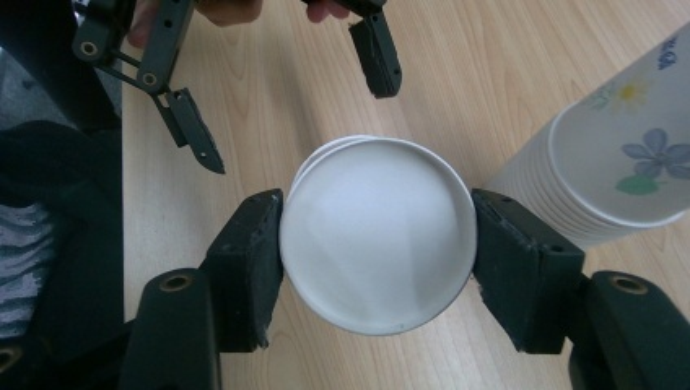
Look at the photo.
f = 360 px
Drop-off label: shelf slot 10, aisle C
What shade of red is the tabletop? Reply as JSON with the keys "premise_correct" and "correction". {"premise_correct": false, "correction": "The tabletop is not red; it is a light wood-grain colour."}
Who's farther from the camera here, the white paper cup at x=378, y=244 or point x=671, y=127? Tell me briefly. Farther: point x=671, y=127
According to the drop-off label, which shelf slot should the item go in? Shelf slot 10
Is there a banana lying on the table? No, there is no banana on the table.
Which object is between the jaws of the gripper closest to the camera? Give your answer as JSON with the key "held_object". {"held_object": "white round paper cup"}
